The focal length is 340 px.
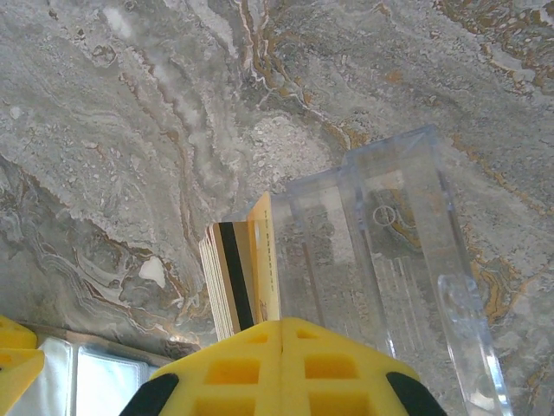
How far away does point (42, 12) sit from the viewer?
263 mm

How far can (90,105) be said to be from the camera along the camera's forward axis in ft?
0.807

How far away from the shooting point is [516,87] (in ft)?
0.543

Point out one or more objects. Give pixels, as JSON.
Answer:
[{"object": "clear plastic box", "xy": [395, 250]}]

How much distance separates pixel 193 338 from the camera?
214 millimetres

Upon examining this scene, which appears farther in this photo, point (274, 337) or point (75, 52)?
point (75, 52)

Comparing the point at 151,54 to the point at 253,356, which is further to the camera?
the point at 151,54

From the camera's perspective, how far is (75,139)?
9.80 inches

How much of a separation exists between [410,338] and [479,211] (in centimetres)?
7.5

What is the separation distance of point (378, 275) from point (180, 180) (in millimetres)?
136

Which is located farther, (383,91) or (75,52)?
(75,52)

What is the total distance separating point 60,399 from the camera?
0.239 meters

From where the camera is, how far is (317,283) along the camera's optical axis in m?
0.192

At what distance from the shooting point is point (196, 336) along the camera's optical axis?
0.702 feet

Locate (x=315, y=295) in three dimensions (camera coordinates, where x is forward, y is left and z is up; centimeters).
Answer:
(19.2, -2.1, -5.0)

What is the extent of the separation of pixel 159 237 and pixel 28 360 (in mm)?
117

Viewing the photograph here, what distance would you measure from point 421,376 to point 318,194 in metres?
0.110

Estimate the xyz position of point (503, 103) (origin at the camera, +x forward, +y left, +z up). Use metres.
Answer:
(0.167, -0.113, 0.052)
